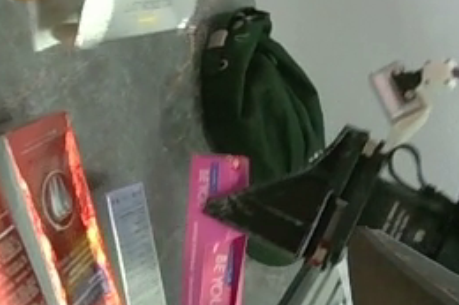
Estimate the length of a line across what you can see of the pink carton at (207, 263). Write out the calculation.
True span ≈ 4.8 cm
Edge pixels: (183, 262), (243, 266)
Span in pixels = √((243 - 183)² + (266 - 262)²) = 60 px
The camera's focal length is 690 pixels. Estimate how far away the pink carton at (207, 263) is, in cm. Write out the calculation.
Depth = focal length × true span / span in pixels = 690 × 4.8 / 60 = 55.2 cm
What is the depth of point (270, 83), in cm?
67.0
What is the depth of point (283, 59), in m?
0.716
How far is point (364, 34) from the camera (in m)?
0.791
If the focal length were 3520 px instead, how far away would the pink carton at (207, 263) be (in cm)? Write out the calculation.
Depth = focal length × true span / span in pixels = 3520 × 4.8 / 60 = 281.6 cm
